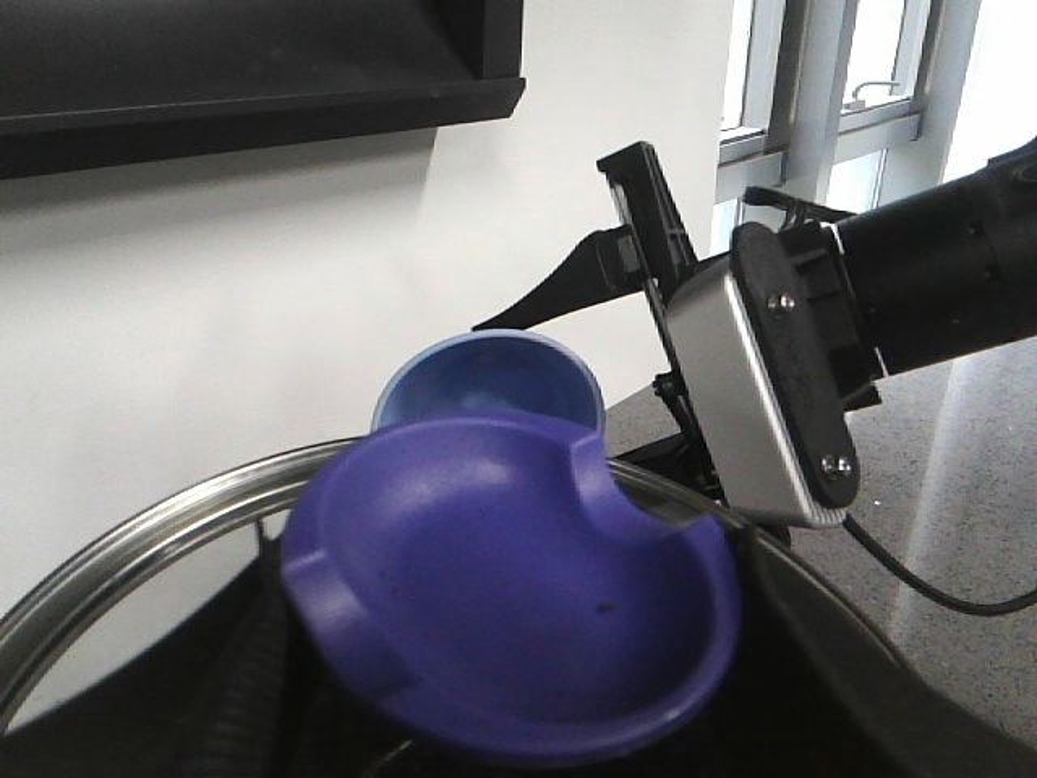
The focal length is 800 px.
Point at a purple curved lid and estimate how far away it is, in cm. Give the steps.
Location: (480, 584)
Endpoints: (334, 459), (686, 718)
Span in the image = √((686 − 334)² + (718 − 459)²) = 437 px
Real span ≈ 5.2 cm
Depth = focal length × real span ÷ span in the image = 800 × 5.2 ÷ 437 = 9.5 cm
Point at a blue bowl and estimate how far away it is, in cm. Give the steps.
Location: (491, 368)
Endpoints: (391, 378), (595, 380)
Span in the image = √((595 − 391)² + (380 − 378)²) = 204 px
Real span ≈ 8.0 cm
Depth = focal length × real span ÷ span in the image = 800 × 8.0 ÷ 204 = 31.4 cm
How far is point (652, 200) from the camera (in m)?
0.29
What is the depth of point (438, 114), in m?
0.44
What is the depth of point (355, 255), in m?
0.50
